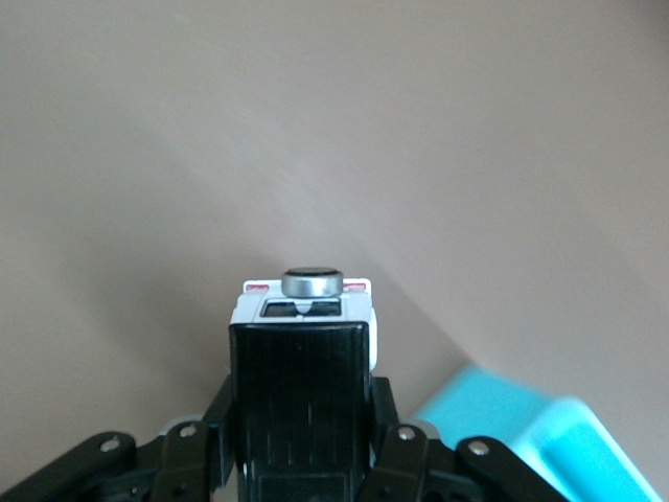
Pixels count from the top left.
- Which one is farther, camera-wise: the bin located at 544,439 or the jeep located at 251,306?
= bin
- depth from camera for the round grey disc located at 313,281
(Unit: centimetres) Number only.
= 13.1
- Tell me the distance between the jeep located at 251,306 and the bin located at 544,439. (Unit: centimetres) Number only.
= 16.7
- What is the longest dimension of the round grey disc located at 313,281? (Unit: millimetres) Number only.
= 20
